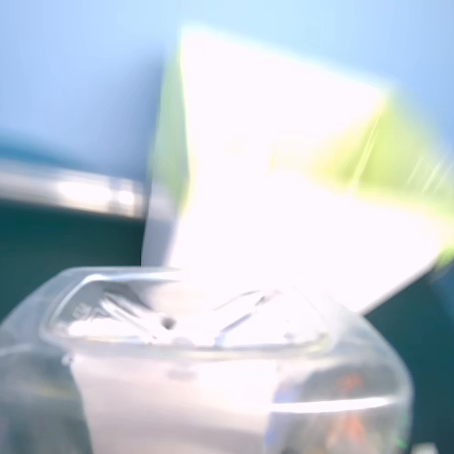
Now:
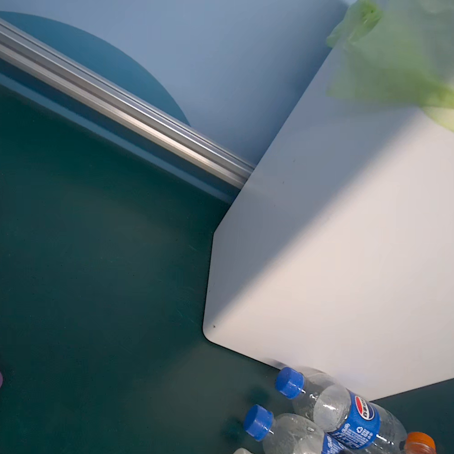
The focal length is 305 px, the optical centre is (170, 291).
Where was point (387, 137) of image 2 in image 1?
[168, 225]
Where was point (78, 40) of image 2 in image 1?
out of view
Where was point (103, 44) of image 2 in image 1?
[2, 140]
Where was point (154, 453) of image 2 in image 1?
out of view
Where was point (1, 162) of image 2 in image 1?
out of view
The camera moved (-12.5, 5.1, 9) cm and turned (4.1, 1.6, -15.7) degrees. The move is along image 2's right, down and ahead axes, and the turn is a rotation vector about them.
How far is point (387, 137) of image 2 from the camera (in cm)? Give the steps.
Same point in image 1: (168, 225)
Lens distortion: small, but non-square pixels can throw off triangulation
Estimated depth ≈ 18.0 cm
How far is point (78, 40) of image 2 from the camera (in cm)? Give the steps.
Same point in image 1: out of view, so can't triangulate
Estimated depth ≈ 40.7 cm
